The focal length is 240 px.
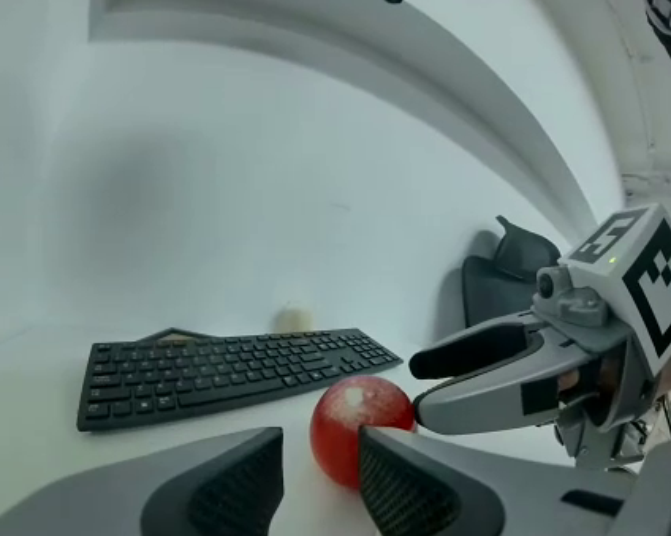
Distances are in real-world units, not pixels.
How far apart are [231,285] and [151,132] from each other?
0.32 m

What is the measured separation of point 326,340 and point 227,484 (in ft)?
1.09

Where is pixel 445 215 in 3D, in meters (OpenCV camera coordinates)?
(0.301, -0.150, 0.637)

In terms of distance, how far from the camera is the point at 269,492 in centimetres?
7.6

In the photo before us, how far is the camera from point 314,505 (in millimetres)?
118

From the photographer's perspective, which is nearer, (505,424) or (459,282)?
(505,424)

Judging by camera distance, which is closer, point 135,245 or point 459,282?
point 135,245

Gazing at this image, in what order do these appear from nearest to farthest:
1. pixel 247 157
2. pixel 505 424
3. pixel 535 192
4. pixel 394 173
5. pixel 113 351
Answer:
pixel 505 424 < pixel 113 351 < pixel 247 157 < pixel 394 173 < pixel 535 192

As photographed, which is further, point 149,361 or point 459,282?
point 459,282

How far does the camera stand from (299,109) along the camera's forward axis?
17.99 inches

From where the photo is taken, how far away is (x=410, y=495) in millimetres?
58

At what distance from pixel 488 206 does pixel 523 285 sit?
28.4cm

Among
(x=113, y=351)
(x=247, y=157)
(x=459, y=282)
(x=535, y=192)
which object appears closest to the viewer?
(x=113, y=351)

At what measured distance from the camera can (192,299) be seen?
38.4 cm

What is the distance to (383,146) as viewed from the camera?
54.3 centimetres

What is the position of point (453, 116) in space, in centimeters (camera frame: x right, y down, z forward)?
(34.8, -46.6, 64.3)

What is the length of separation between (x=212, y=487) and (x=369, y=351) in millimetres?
362

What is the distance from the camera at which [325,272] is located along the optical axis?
492 mm

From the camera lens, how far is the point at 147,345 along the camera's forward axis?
9.02 inches

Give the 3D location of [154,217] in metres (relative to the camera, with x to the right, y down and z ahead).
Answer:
(-0.307, -0.099, 0.354)

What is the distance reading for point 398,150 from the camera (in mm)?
561

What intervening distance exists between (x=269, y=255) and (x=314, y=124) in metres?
0.29

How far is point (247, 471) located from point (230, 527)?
0.02 m
